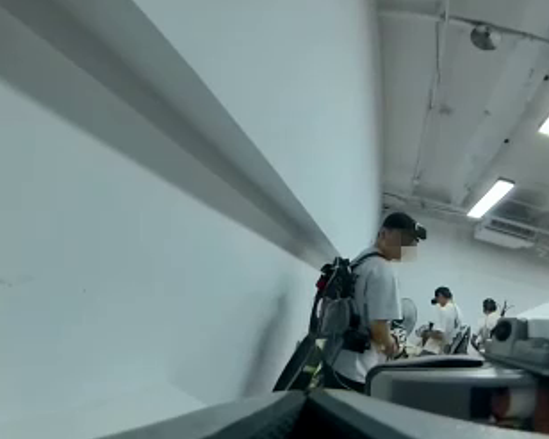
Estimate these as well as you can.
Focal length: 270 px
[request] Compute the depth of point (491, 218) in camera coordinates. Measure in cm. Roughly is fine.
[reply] It's 371cm away.
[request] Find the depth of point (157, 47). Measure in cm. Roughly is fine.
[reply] Its depth is about 42cm.
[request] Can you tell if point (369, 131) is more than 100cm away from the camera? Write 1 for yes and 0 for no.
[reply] 1
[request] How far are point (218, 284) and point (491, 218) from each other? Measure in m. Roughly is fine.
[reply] Close to 4.72m.
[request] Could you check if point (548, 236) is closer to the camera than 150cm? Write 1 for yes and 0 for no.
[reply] 0
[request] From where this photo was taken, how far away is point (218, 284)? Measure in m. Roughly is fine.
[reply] Point (218, 284) sits about 0.93m away.
